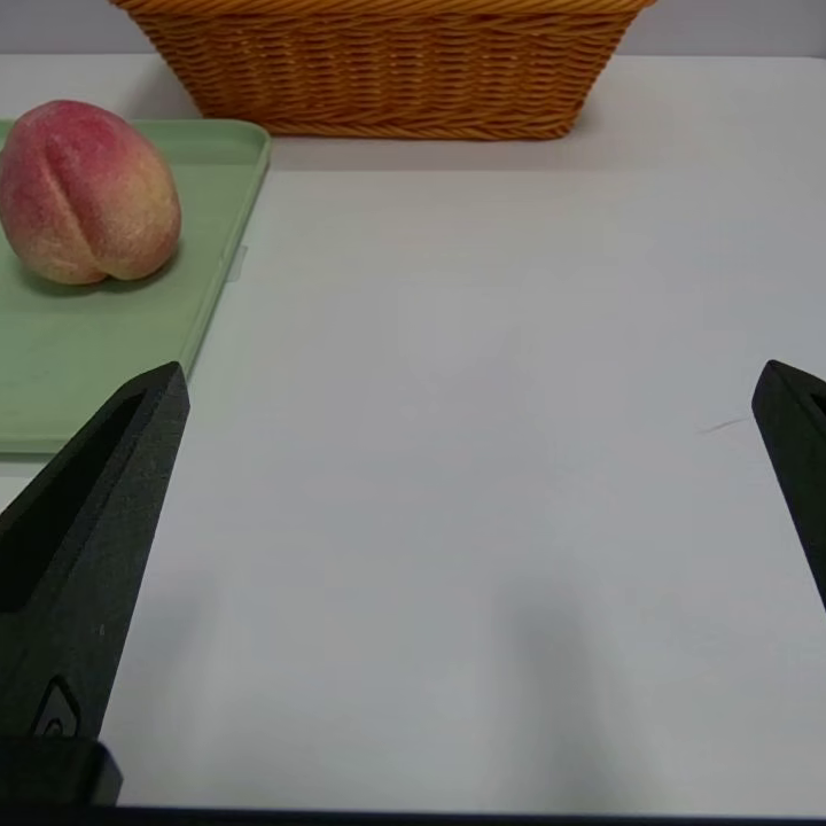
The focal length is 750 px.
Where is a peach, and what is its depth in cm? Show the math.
Location: (84, 181)
Edge pixels: (78, 103), (95, 282)
Apparent size = sqrt((95 - 78)^2 + (282 - 103)^2) = 180 px
Physical size: about 7.1 cm
Distance = focal length * physical size / apparent size = 750 * 7.1 / 180 = 29.6 cm
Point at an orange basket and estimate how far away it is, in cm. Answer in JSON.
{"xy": [472, 70], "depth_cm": 41.0}
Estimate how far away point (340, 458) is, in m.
0.257
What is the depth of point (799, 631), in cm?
20.8
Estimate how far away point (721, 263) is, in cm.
34.9
